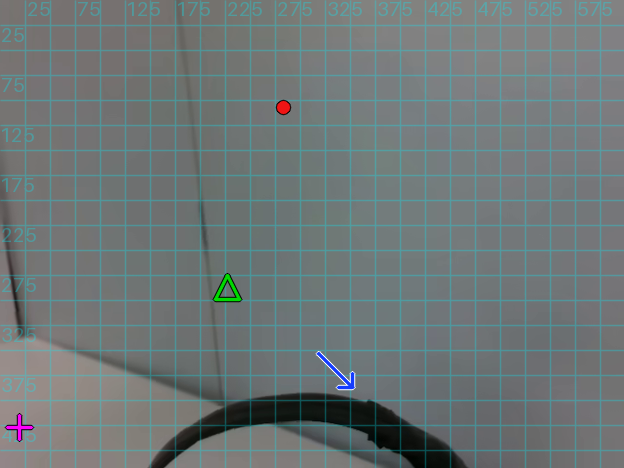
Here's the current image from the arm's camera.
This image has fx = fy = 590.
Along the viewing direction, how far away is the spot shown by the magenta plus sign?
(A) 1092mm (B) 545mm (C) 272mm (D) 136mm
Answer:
B
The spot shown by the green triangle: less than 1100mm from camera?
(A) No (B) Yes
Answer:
B
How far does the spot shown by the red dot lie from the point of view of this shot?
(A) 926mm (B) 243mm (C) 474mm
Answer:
C
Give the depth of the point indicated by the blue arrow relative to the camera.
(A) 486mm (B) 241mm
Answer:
A
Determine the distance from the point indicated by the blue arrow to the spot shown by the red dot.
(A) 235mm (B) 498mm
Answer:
A
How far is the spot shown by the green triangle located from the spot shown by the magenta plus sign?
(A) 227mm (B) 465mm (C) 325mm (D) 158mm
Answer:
A
